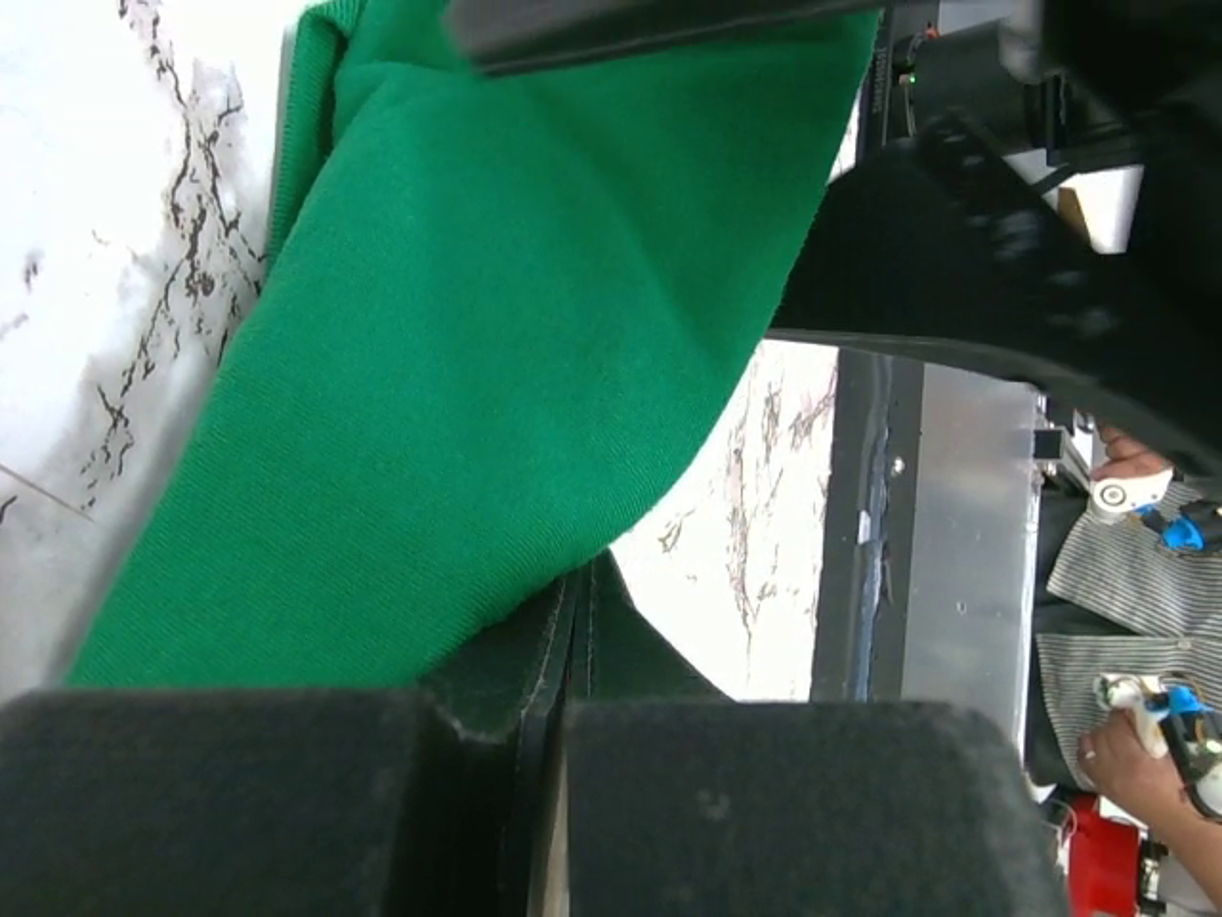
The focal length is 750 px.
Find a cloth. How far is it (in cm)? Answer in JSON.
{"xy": [499, 339], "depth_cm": 11.7}
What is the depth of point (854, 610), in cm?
36.7
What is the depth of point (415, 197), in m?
0.116
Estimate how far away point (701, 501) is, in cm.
24.8
